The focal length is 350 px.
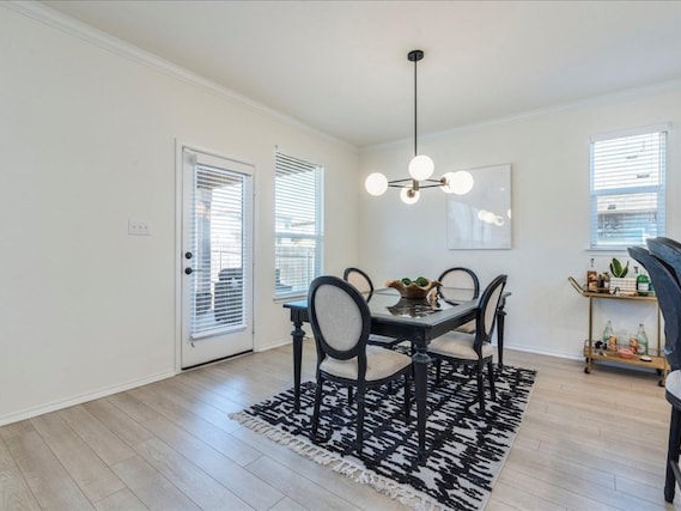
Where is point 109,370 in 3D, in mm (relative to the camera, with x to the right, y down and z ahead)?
(-1790, 888, 2623)

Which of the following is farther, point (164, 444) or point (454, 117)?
point (454, 117)

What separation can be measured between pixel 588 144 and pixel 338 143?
2964 millimetres

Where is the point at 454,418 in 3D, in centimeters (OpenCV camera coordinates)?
(75, 108, 234)

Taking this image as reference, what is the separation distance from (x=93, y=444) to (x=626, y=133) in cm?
502

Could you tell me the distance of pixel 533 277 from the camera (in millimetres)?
3962

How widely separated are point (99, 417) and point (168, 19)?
2.75m

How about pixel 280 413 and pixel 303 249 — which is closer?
pixel 280 413

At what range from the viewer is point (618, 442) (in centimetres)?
208

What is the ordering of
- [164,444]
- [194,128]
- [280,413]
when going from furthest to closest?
1. [194,128]
2. [280,413]
3. [164,444]

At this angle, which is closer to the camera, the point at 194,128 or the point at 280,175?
the point at 194,128

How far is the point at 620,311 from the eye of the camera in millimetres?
3507

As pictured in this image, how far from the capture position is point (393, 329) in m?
1.97

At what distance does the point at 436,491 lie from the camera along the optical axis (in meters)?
1.61

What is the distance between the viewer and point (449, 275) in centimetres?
385

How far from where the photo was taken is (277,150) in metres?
4.08

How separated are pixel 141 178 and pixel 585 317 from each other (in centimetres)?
445

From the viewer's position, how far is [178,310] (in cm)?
307

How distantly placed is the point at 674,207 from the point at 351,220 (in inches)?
139

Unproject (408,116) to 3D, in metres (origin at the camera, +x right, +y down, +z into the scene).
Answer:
(0.80, -1.65, 4.16)

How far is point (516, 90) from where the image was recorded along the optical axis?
11.4 feet

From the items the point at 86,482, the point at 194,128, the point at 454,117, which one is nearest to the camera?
the point at 86,482

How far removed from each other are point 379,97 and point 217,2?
1.86 m
